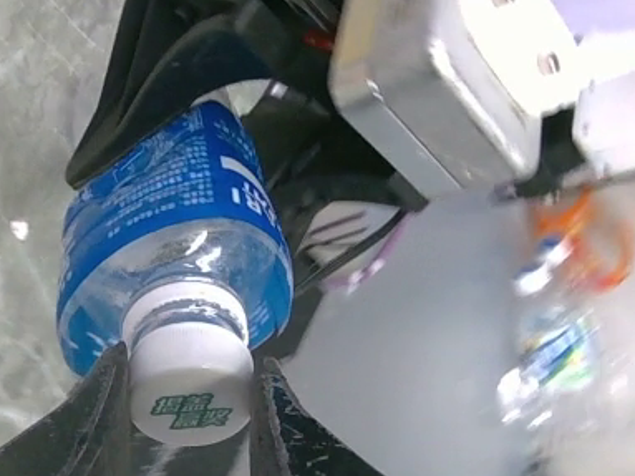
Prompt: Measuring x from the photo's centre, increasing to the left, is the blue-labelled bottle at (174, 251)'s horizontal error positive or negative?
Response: positive

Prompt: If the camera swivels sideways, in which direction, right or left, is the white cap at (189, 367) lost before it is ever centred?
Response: right

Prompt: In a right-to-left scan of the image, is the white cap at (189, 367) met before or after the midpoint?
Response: after

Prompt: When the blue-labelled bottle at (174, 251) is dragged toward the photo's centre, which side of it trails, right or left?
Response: left

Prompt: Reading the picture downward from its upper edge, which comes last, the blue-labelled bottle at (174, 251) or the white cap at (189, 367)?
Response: the white cap

